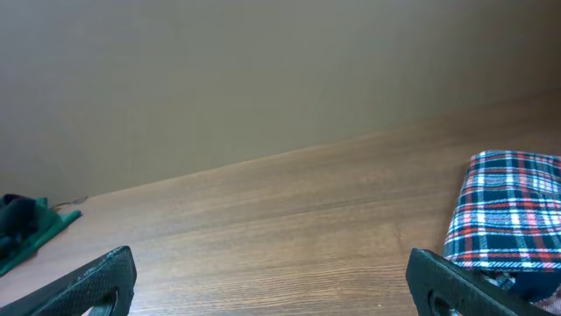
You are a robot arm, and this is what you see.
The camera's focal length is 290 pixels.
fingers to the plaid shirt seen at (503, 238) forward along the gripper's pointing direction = 128 mm
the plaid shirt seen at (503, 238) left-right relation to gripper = Right
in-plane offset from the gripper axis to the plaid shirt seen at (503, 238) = Right by 201 mm / down by 99 mm
